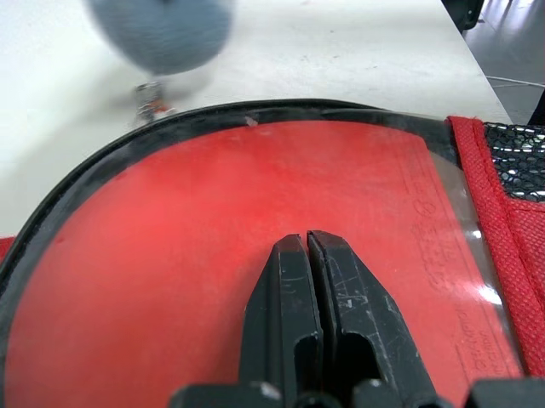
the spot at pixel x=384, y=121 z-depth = 14.9cm
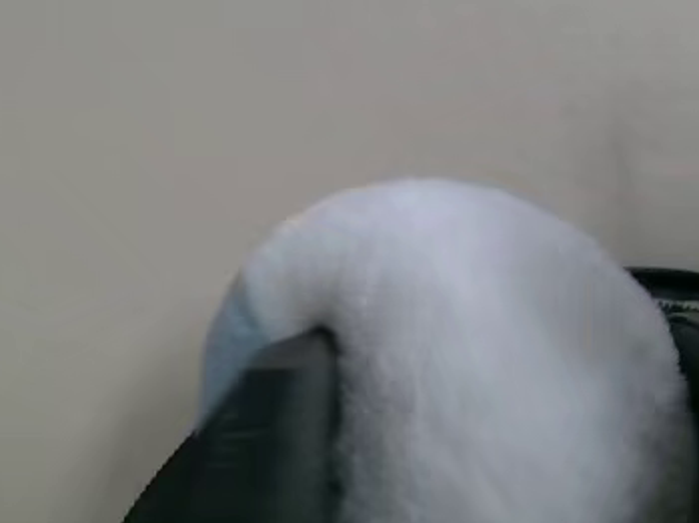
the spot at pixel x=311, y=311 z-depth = 10.0cm
